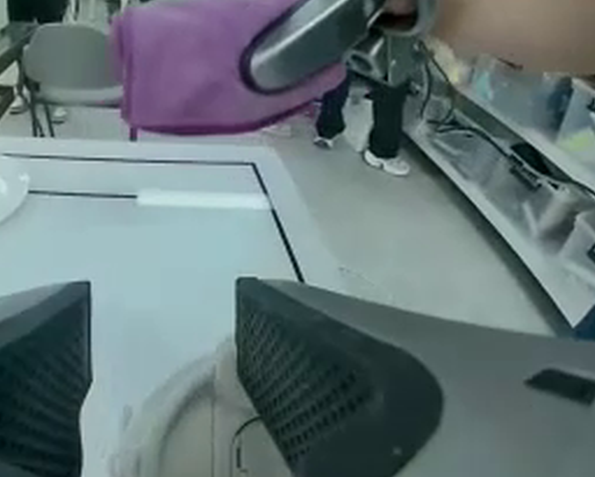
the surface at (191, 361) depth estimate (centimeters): 32.8
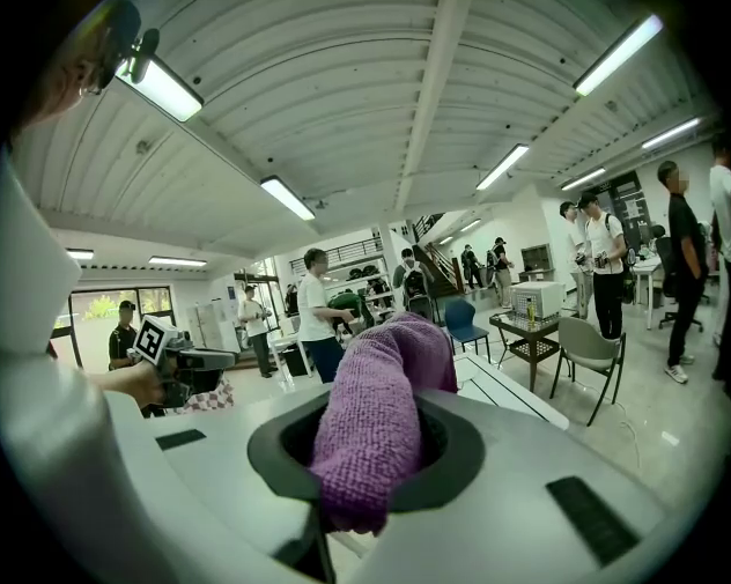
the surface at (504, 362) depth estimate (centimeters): 180.5
